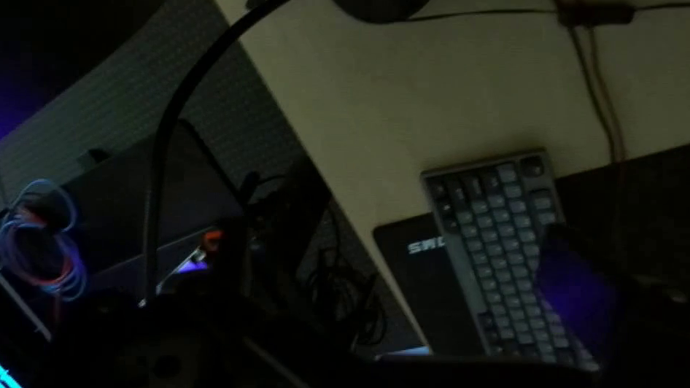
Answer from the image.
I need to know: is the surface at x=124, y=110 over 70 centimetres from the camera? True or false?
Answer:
True
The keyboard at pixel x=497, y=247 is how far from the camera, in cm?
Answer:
61.9 centimetres
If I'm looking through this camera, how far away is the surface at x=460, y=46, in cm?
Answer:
54.9 centimetres
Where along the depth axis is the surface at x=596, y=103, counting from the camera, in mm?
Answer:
548 millimetres
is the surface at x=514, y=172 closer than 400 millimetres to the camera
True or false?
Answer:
False
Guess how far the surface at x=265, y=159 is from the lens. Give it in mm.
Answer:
1567 millimetres
